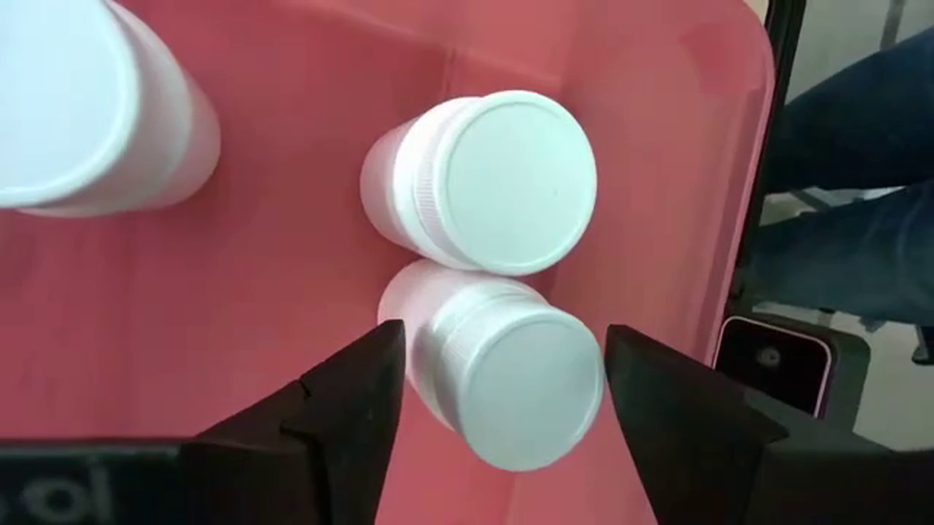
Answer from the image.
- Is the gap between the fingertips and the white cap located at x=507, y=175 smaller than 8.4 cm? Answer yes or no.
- yes
